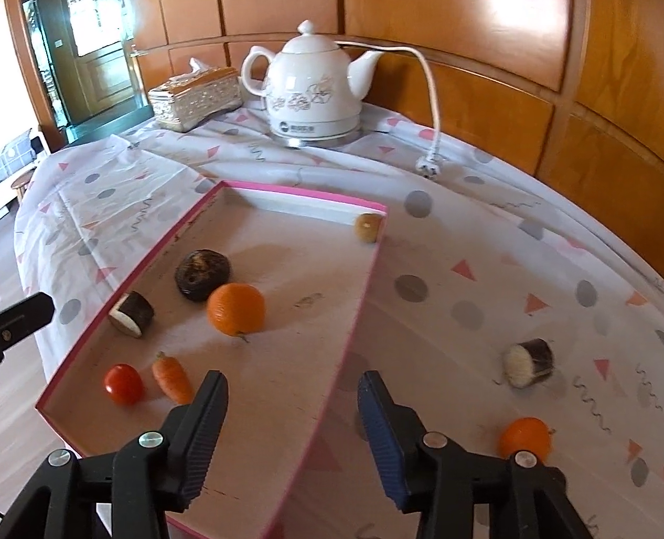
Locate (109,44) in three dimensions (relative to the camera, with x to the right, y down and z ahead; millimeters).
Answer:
(-2637, -2960, 2590)

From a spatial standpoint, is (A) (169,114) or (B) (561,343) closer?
(B) (561,343)

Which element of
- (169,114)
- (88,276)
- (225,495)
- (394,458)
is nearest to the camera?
(394,458)

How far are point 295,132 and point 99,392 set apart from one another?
0.420 m

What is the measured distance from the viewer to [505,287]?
28.2cm

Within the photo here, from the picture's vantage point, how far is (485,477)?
0.206 feet

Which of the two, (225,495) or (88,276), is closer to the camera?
(225,495)

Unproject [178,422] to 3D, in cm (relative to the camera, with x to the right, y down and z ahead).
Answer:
(-4.2, 4.3, 7.5)

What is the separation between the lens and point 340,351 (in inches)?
8.82

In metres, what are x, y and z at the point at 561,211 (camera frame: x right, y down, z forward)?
(0.314, -0.083, 0.351)

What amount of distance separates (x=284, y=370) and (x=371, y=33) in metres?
0.524

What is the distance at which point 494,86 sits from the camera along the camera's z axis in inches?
14.20

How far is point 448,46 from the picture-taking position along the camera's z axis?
0.366m

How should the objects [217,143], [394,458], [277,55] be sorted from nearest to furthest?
1. [394,458]
2. [277,55]
3. [217,143]

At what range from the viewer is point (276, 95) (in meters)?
0.421

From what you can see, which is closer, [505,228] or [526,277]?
[526,277]

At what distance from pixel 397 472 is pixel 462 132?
19.37 inches

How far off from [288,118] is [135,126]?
468 millimetres

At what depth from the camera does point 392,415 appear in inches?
3.40

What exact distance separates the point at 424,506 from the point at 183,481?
0.058m

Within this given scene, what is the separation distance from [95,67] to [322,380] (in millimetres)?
4590

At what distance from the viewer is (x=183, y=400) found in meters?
0.179

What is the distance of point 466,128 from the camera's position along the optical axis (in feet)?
1.416
